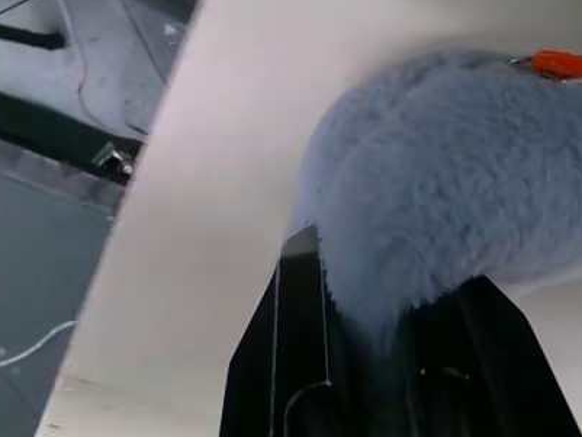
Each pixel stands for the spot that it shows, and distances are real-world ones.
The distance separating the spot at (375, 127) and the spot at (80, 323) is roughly 9 centimetres.
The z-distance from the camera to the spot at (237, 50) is 12 centimetres.
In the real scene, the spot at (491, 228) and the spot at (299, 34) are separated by 6 centimetres, point to point.
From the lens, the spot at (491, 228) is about 7 centimetres away.
